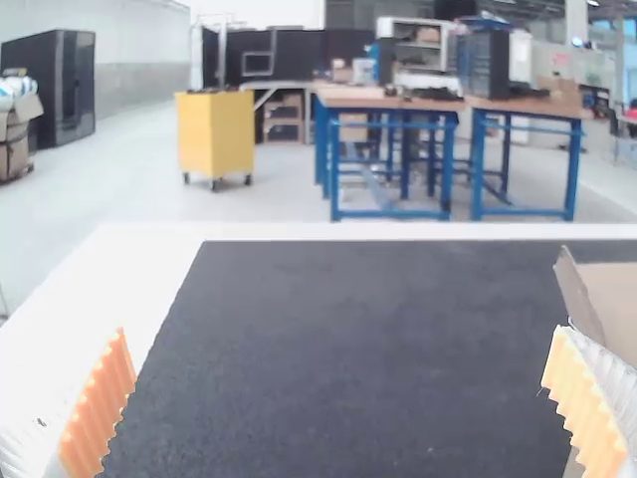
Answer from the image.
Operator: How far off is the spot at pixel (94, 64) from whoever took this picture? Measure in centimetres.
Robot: Approx. 713.0 centimetres
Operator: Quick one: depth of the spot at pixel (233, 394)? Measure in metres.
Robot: Approx. 0.522 metres
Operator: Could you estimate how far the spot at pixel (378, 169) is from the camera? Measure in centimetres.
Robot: Approx. 524.5 centimetres
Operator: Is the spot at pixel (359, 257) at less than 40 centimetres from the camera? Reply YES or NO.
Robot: NO
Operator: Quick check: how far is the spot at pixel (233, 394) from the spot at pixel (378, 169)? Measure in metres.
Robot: Approx. 4.829 metres
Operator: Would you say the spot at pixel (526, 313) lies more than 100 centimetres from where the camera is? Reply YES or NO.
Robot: NO
